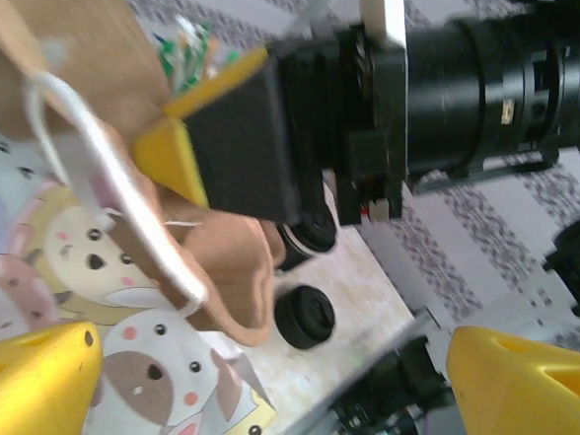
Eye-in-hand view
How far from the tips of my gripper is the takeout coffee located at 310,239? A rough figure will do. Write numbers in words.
Forty-three centimetres
